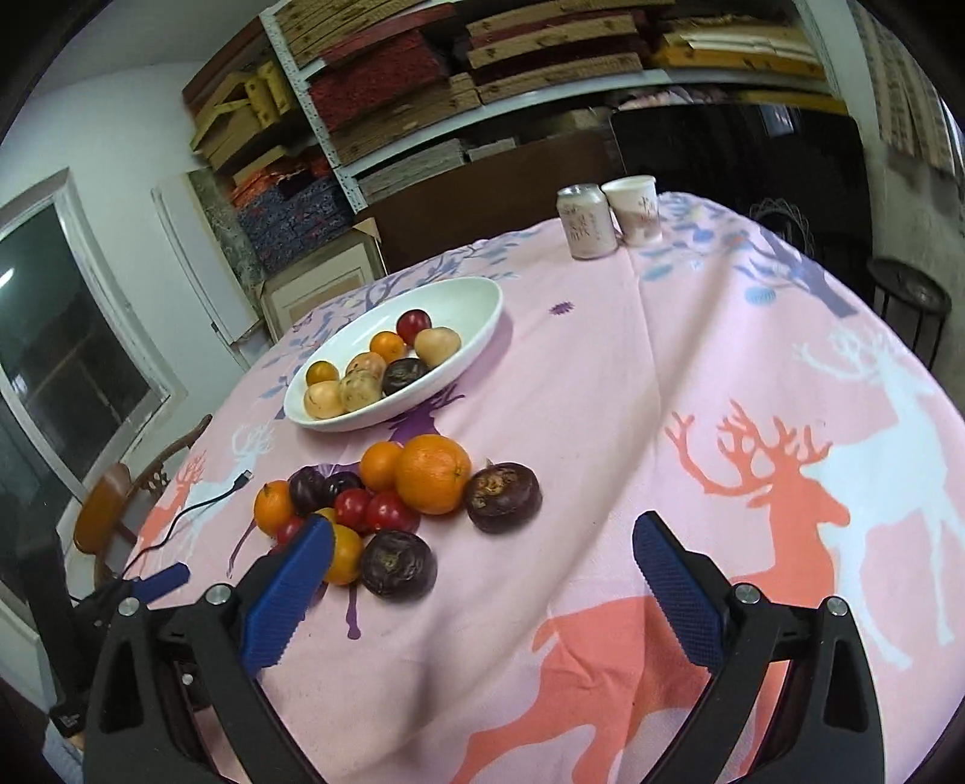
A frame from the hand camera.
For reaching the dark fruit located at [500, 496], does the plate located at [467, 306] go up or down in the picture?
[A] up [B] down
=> B
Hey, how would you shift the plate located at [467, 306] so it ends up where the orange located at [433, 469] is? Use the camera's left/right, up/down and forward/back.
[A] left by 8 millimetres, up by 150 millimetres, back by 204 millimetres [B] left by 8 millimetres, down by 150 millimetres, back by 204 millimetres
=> B
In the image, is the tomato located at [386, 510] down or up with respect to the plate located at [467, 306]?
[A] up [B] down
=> B
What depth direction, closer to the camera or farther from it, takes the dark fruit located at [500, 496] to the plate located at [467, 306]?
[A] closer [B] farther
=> B
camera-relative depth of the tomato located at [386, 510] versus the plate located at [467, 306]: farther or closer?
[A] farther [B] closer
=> B
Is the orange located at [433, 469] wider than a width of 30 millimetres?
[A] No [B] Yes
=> B
